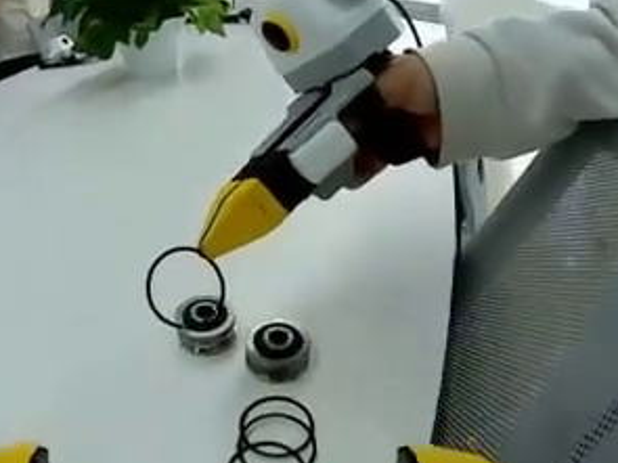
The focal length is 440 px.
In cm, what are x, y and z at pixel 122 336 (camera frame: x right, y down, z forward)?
(-13.1, 7.5, 28.8)

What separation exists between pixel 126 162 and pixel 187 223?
0.177m

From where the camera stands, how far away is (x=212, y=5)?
82.1 cm

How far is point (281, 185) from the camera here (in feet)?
0.729

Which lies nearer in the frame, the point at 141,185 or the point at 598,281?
the point at 598,281

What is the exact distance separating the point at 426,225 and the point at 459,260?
52 millimetres

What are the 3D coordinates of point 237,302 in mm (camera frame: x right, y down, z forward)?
(-53, 53, 325)

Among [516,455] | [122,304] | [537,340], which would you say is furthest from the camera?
[122,304]

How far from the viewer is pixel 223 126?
617 mm

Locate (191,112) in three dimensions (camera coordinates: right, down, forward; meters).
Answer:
(-0.183, -0.193, 0.673)

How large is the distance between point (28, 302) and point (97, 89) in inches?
26.06

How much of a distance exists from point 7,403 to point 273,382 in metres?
0.181

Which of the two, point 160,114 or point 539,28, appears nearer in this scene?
point 539,28

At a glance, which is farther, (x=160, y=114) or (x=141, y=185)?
(x=160, y=114)

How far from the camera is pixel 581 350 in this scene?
0.212 metres

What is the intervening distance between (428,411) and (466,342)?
81 mm

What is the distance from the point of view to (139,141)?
0.571m

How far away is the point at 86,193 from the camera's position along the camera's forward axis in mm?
453

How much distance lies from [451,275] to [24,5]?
150.3cm

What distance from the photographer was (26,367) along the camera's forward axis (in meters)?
0.253

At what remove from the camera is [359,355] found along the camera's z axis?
11.42 inches

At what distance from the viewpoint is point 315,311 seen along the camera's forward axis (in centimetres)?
32.3

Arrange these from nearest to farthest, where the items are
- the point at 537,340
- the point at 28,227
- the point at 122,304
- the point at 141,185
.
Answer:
the point at 537,340 < the point at 122,304 < the point at 28,227 < the point at 141,185
